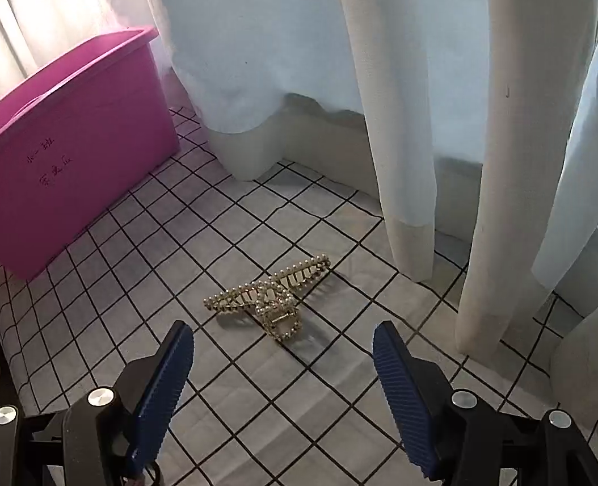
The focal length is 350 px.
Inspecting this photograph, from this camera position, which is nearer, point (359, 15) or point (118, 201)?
point (359, 15)

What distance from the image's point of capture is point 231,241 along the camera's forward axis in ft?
1.152

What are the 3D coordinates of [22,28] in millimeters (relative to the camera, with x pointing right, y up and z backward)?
(-549, 442, -436)

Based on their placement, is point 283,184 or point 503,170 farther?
point 283,184

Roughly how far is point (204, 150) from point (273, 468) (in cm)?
40.0

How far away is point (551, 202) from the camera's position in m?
0.131

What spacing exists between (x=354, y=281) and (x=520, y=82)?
8.87 inches

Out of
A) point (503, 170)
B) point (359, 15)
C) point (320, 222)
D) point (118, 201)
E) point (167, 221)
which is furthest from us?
point (118, 201)

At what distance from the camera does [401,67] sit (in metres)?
0.164

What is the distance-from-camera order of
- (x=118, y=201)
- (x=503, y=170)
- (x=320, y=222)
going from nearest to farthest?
(x=503, y=170)
(x=320, y=222)
(x=118, y=201)

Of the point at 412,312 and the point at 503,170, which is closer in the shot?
the point at 503,170

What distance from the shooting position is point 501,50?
9.8 cm

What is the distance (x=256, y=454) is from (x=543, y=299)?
239 mm

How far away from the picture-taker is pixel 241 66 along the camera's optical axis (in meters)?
0.311

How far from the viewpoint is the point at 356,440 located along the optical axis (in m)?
0.220

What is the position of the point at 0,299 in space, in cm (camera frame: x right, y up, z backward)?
(-41.5, -7.7, -35.2)

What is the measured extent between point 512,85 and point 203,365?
282mm

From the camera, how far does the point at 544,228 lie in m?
0.142

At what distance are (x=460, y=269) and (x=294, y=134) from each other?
233 millimetres

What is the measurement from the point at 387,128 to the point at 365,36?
0.194ft

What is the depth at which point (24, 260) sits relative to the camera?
343 mm

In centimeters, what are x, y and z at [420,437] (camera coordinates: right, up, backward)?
(2.9, -4.6, -7.0)

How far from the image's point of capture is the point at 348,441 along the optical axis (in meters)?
0.220
